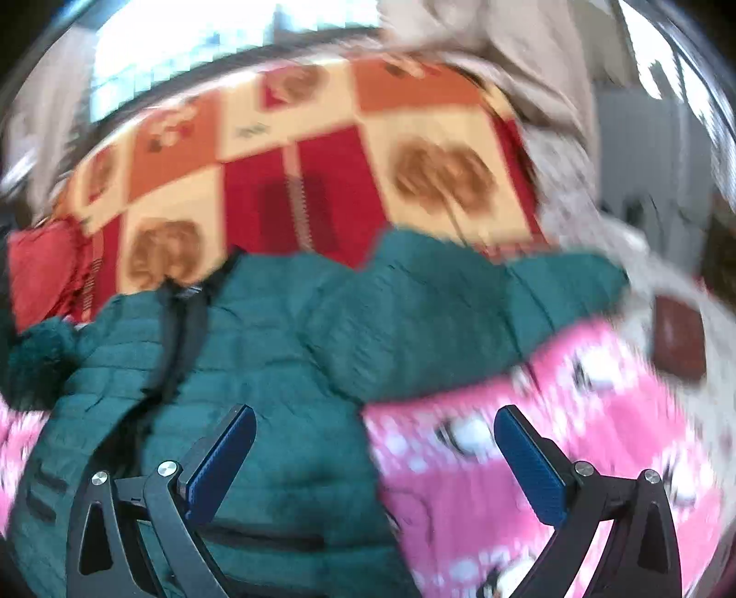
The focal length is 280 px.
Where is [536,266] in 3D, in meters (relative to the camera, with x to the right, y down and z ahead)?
(0.215, -0.078, 0.319)

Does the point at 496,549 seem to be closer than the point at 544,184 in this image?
Yes

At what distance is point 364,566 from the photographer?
12.3 centimetres

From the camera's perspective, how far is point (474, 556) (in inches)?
5.31

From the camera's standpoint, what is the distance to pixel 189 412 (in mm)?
227

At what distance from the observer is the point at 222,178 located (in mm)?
401

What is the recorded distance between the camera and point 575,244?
0.421 meters

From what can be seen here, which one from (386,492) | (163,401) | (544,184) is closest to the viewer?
(386,492)

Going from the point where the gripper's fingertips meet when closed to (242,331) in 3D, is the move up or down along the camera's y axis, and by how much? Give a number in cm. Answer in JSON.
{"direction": "up", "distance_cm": 3.0}

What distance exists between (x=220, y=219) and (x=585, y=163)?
79.9 centimetres

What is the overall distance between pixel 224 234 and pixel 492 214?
17.20 inches

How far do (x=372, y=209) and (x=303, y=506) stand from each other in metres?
0.400

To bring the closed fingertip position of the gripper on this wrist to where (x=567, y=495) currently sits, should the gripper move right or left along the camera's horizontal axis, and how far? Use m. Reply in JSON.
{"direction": "right", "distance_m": 0.053}

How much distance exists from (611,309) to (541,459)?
0.321 m

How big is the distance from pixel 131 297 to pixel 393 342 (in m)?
0.453

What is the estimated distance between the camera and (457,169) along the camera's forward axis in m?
0.413

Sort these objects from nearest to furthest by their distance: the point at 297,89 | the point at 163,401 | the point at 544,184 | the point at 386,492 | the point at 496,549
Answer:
the point at 496,549 < the point at 386,492 < the point at 163,401 < the point at 297,89 < the point at 544,184

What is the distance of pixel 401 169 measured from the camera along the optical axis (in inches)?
16.26

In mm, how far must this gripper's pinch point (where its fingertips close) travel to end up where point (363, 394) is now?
121

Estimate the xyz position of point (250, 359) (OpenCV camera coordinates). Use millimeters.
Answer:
(-132, 36, 292)

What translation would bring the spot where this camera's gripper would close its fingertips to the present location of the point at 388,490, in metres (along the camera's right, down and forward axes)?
(0.012, 0.087, 0.059)

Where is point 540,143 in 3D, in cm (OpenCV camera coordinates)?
(37.0, -39.7, 44.0)

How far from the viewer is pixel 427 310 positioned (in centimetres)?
25.3

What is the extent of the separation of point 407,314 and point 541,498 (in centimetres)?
19.6

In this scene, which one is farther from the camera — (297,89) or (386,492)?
(297,89)

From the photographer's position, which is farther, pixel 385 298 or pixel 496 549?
pixel 385 298

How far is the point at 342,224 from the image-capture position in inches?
16.48
